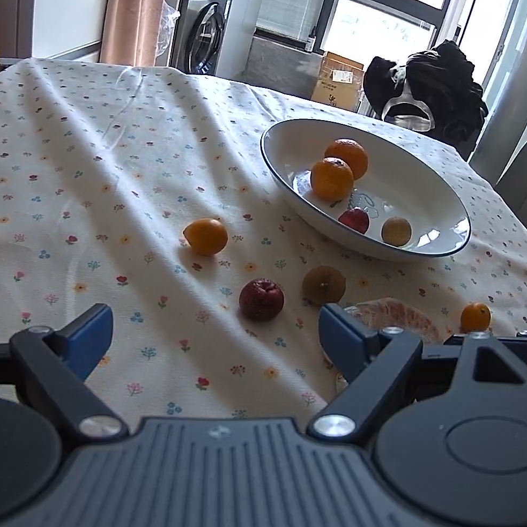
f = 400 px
If the camera fired its flash, would the small orange located at <330, 175> catch more of that light than the red fruit located at <262, 298>? no
Imagine walking toward the camera from a point far beyond both objects along its line of sight. Which would you reach first, the red fruit located at <262, 298> or the small orange located at <330, 175>? the small orange
